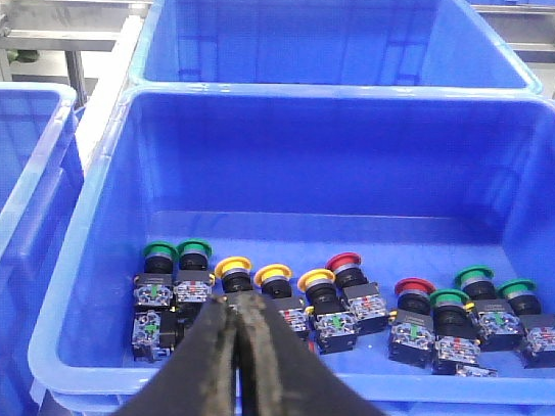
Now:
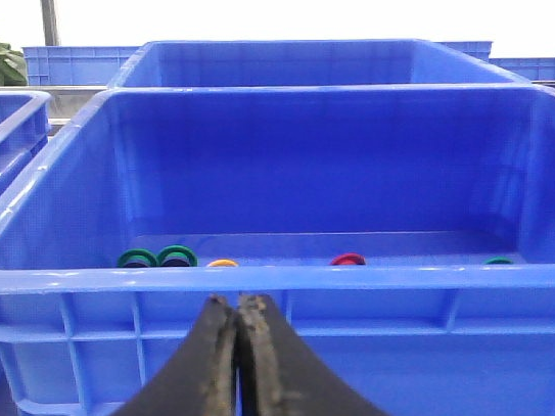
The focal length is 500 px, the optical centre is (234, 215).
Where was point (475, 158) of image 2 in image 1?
[476, 159]
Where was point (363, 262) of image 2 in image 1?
[359, 258]
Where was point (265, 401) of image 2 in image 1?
on the gripper
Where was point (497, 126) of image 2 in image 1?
[501, 133]
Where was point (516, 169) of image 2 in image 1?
[513, 172]
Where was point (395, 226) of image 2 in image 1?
[393, 211]
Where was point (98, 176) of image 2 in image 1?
[126, 186]
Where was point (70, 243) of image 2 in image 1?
[107, 270]
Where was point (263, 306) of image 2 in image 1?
on the gripper
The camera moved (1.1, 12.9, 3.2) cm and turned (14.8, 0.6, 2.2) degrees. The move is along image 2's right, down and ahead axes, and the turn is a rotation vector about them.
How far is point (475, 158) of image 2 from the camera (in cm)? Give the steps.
Same point in image 1: (476, 159)
Lens distortion: small
With the camera's turn undone = (476, 159) rotated by (-14.8, -0.6, -2.2) degrees = (470, 280)
Disparity in y = 280 - 158 = 122 px
Pixels from centre = 280 - 215 = 65 px
Depth = (focal length * move down - pixels from centre * move ahead) / disparity = (500 * 12.9 - 65 * 3.2) / 122 = (6450 - 208) / 122 = 6242 / 122 = 51.2 cm
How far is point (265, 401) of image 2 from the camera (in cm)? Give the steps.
Same point in image 1: it moves with the camera, so can't triangulate
Depth: about 7.8 cm
